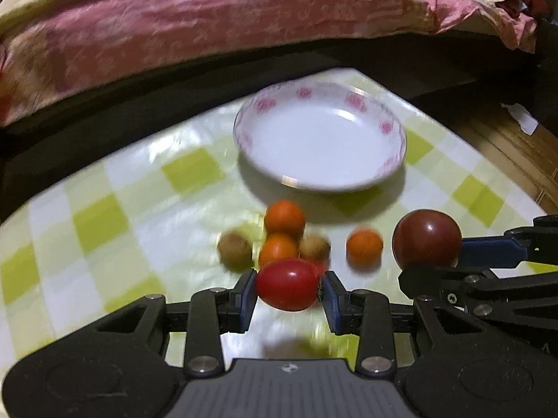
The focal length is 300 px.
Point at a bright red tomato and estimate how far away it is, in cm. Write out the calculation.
Pixel: (288, 283)
Edge pixels: (256, 276), (317, 290)
Size in the image = sqrt((317 - 256)**2 + (290 - 276)**2) = 63 px
Real size ~ 3.0 cm
Distance = focal length * real size / size in the image = 300 * 3.0 / 63 = 14.3 cm
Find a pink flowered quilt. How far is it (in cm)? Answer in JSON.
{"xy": [215, 13], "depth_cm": 28.9}
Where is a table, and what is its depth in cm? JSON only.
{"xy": [90, 217], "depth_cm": 24.5}
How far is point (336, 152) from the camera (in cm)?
31.0
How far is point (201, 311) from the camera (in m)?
0.087
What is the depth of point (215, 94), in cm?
35.3
